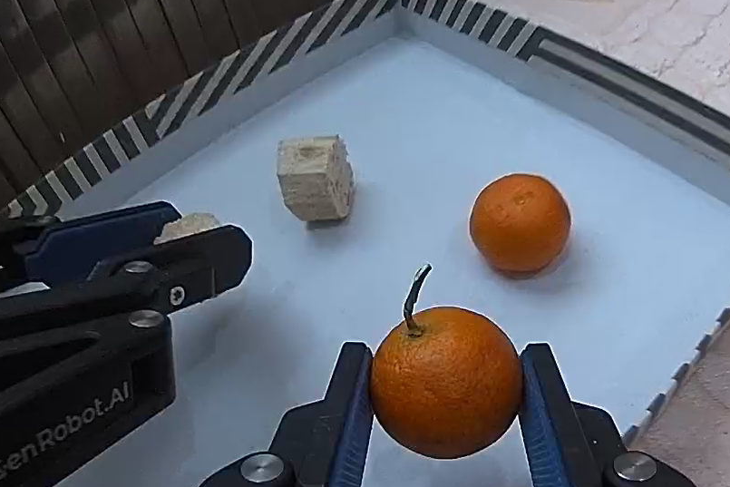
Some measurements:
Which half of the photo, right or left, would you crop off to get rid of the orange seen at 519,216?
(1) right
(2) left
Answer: (1)
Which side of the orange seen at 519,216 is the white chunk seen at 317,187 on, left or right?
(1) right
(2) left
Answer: (2)
